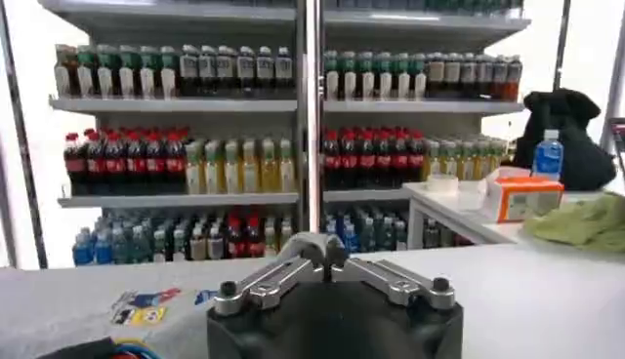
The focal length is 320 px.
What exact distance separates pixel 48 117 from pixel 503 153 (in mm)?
2299

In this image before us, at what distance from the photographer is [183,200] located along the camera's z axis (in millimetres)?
1222

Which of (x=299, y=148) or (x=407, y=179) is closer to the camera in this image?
(x=299, y=148)

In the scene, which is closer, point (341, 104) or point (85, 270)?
point (85, 270)

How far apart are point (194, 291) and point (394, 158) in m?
1.048

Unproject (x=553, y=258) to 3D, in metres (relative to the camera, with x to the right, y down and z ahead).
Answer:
(0.406, 0.125, 0.548)

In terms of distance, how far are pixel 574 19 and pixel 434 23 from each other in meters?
1.270

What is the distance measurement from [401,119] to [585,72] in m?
1.382

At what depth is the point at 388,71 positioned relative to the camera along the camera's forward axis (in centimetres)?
129.5

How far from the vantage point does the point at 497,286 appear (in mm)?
455

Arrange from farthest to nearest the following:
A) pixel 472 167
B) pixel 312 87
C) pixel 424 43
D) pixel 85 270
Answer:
1. pixel 424 43
2. pixel 472 167
3. pixel 312 87
4. pixel 85 270

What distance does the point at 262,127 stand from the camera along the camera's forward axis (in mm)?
1577

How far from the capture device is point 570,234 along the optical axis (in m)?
0.595

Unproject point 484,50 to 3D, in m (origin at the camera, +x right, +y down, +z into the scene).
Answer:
(0.902, -0.723, 1.715)

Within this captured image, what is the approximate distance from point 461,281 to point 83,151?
4.362 feet

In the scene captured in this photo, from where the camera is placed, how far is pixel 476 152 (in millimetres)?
1376

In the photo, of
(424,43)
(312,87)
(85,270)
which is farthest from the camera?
(424,43)

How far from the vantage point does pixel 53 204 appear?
5.932 feet

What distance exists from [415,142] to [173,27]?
111.8 cm

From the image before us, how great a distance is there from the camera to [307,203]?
1.207 metres

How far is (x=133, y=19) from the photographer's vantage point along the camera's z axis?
1.229 metres

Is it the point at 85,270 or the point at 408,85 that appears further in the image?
the point at 408,85

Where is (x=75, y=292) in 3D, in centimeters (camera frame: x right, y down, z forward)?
(-32.3, 14.3, 42.9)
